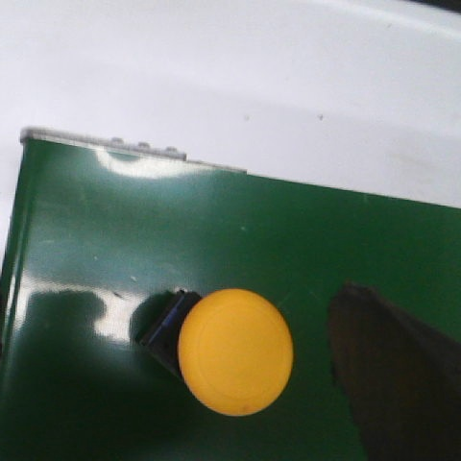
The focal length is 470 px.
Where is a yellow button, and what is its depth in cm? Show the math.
Pixel: (234, 351)
Edge pixels: (188, 387), (269, 302)
Size in the image = √((269 - 188)² + (387 - 302)²) = 117 px
Real size ≈ 4.1 cm
Distance from the camera = focal length · real size / size in the image = 470 · 4.1 / 117 = 16.5 cm
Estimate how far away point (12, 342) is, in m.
0.21
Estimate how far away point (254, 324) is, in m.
0.16
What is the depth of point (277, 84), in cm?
33.4
